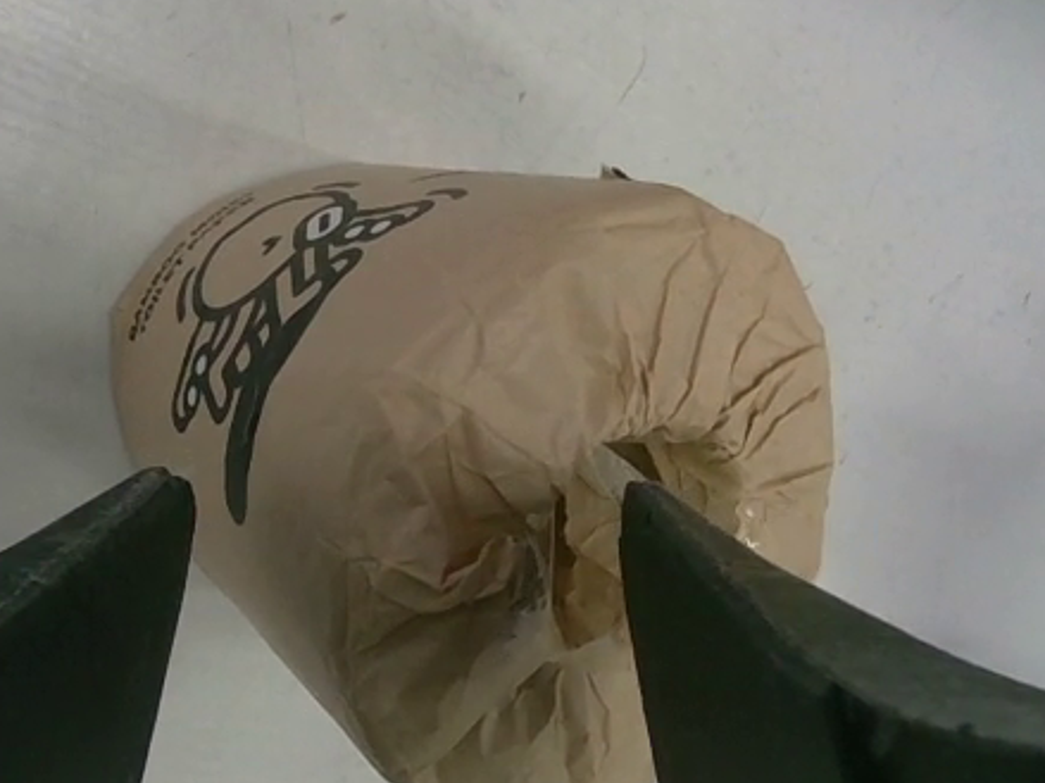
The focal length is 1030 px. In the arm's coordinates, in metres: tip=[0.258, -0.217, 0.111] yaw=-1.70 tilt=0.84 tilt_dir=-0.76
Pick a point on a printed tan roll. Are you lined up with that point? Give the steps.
Printed tan roll: at (422, 343)
Spot straight below the gripper: (399, 496)
Offset right in the picture ≈ -0.002 m
Offset up in the picture ≈ 0.024 m
Picture right, in the arm's axes = (cos(yaw), sin(yaw)) = (cos(-1.70), sin(-1.70)) = (-0.129, -0.992)
Picture up, in the arm's axes = (-sin(yaw), cos(yaw)) = (0.992, -0.129)
Move = offset right × picture right + offset up × picture up = -0.002 × (-0.129, -0.992) + 0.024 × (0.992, -0.129) = (0.024, -0.001) m
Goal = tip + move = (0.258, -0.217) + (0.024, -0.001) = (0.282, -0.218) m
Length of the move = √(0.024² + (-0.001)²) = 0.024 m
Lined up (within 0.02 m)? 0.024 ≥ 0.02, so no
